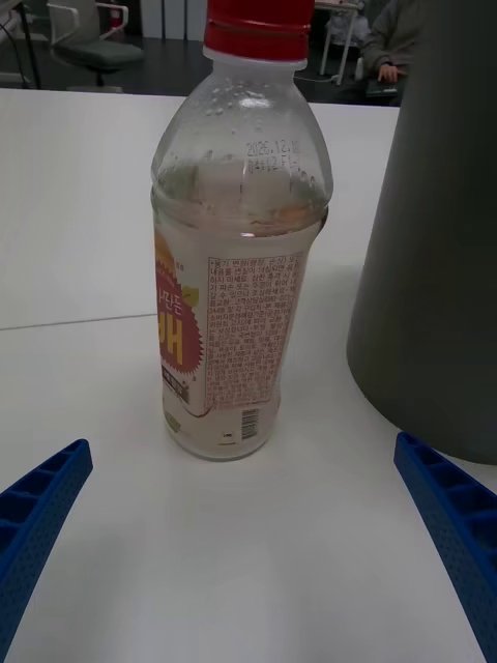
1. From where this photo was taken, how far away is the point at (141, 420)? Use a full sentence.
The picture puts the point at (141, 420) at a depth of 9.5 in.
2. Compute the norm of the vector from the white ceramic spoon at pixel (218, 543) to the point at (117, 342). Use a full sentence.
I can't find the white ceramic spoon in this picture.
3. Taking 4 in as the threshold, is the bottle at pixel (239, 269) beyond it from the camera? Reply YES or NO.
YES
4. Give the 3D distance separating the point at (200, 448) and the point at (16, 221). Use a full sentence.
From the point at (200, 448) to the point at (16, 221) it is 11.8 in.
